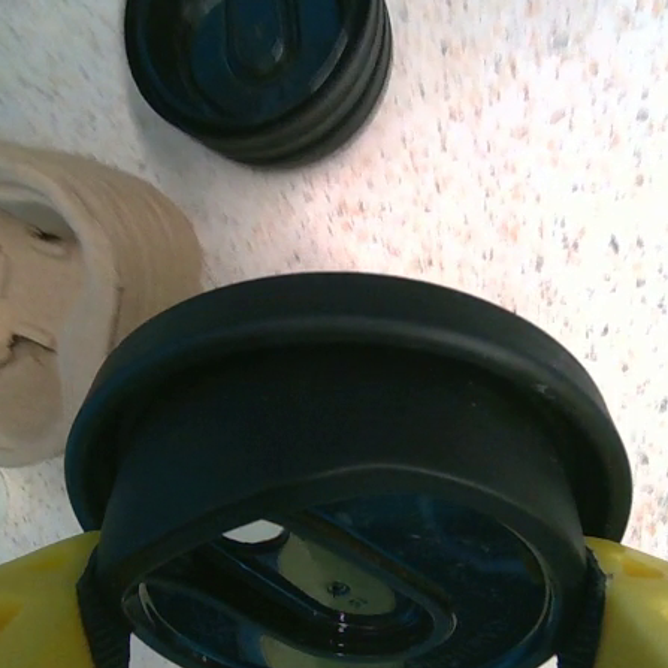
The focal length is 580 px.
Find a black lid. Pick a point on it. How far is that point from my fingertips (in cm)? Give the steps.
Where the fingertips would meet: pixel (342, 571), depth ≈ 9.3 cm
Black lid: pixel (272, 81), depth ≈ 20.7 cm
Ahead = object depth − fingertip depth = 20.7 − 9.3 = 11.4 cm
Right of the fingertips ≈ -2.3 cm
Down from the fingertips ≈ -13.3 cm
Total distance = √(ahead² + right² + down²) = √(11.4² + (-2.3)² + (-13.3)²) = 17.7 cm
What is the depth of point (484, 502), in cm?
6.8
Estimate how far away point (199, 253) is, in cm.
23.0
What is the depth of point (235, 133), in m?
0.194
